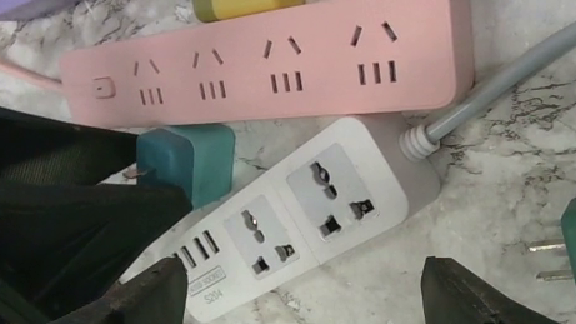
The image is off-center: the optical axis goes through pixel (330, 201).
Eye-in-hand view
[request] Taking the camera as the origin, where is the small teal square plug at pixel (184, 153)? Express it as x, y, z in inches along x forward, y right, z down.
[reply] (10.1, -2.7, -0.9)
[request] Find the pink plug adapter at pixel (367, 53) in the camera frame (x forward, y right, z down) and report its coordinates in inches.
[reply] (8.0, 0.6, -2.2)
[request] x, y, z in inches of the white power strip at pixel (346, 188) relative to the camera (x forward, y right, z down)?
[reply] (8.8, 0.3, -0.2)
